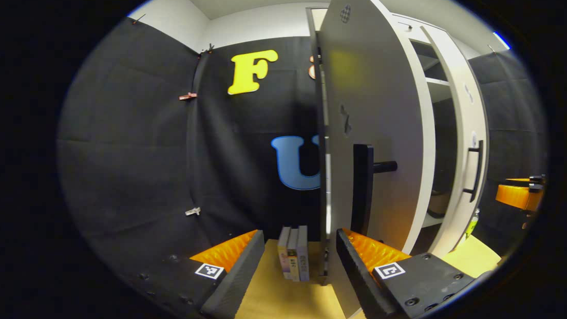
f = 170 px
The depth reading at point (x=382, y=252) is 0.080 m.
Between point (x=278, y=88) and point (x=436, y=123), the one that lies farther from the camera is point (x=278, y=88).
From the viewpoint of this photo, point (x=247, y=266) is 0.091 m away.
